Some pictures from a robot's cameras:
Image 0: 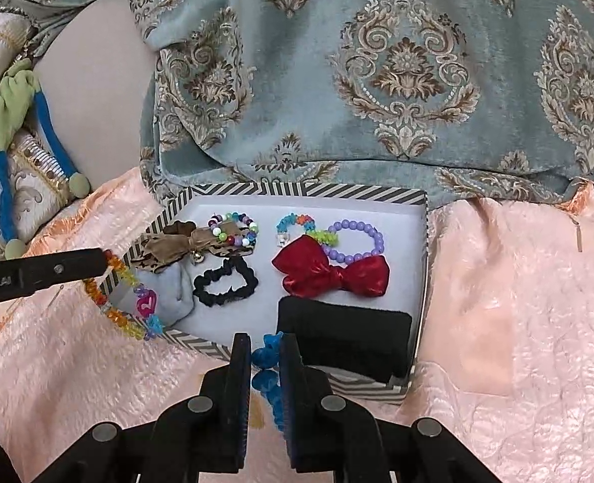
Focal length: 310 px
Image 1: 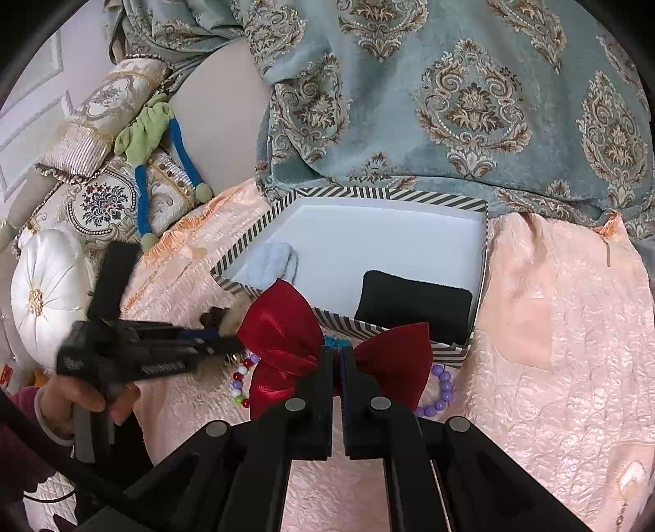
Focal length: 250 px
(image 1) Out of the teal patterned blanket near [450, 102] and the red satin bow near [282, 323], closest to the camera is the red satin bow.
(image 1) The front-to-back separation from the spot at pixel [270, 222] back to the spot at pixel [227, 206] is 6.1 inches.
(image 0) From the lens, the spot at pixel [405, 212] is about 13.6 inches away.
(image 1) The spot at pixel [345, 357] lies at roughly 4.4 inches from the camera.
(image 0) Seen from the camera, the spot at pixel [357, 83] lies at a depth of 15.0 inches.
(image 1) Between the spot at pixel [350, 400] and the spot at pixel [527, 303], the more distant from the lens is the spot at pixel [527, 303].
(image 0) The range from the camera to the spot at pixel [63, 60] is 21.0 inches.
